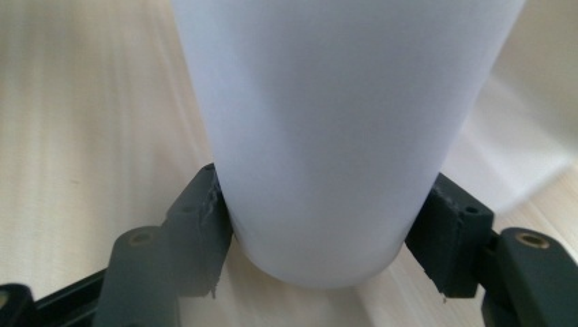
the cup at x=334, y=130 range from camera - 5 cm
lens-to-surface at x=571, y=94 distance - 15 cm
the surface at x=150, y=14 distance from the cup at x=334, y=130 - 18 cm
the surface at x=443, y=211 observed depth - 7 cm
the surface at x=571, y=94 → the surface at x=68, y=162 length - 23 cm
